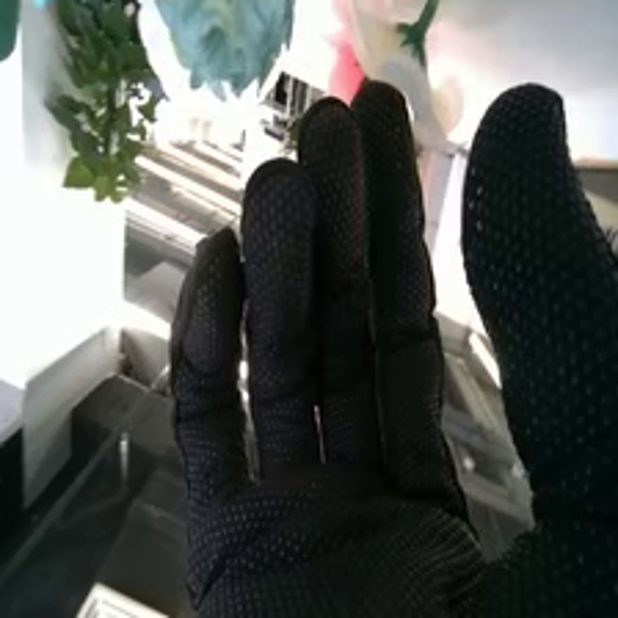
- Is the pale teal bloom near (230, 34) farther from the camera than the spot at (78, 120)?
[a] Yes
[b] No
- b
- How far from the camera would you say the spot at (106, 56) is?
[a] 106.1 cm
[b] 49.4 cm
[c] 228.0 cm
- c
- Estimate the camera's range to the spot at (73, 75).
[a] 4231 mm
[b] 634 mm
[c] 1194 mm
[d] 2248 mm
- d
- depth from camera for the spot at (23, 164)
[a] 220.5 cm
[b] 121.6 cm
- a
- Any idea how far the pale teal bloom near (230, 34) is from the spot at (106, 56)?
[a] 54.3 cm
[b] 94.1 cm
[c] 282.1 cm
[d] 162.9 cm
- c
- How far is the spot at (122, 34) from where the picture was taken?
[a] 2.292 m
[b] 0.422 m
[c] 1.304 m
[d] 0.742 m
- a
